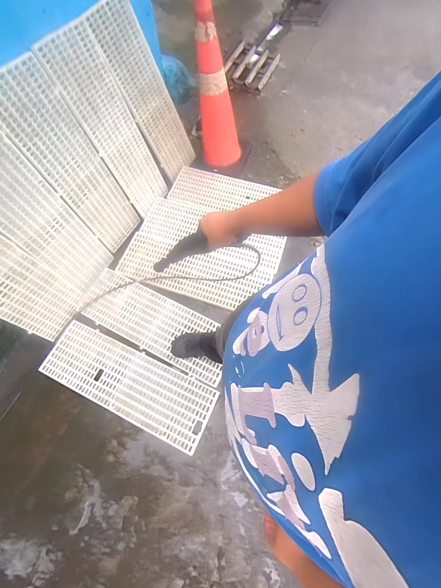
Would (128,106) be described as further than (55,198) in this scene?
Yes

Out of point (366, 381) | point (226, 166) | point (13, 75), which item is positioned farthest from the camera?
point (226, 166)

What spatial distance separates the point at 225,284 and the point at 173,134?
1123 mm

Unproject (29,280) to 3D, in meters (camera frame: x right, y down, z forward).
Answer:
(-0.935, -0.067, 1.287)

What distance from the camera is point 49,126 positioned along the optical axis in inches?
46.36

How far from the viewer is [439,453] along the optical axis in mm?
126

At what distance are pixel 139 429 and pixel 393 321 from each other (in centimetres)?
136.7

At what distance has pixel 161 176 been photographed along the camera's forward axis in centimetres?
179.6

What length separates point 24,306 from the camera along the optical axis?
1.30 m

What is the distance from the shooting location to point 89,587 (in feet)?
3.47

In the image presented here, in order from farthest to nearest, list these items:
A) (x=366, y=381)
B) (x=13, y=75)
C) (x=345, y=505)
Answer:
(x=13, y=75) > (x=345, y=505) > (x=366, y=381)

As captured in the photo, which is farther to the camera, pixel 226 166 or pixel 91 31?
pixel 226 166

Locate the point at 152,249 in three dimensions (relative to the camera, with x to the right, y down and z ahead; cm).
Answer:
(-43.1, -28.0, 166.0)

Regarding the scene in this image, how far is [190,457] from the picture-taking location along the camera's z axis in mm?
1217

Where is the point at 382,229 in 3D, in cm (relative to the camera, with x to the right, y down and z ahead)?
(10.2, -4.1, 16.6)

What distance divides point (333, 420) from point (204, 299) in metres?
1.34

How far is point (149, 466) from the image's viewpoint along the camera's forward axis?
1.21 metres

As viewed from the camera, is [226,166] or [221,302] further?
[226,166]

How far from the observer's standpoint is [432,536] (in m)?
0.13

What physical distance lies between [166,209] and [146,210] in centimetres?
14.2

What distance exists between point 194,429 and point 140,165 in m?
1.55

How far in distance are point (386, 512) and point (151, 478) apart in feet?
4.34

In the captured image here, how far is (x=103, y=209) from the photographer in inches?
61.16
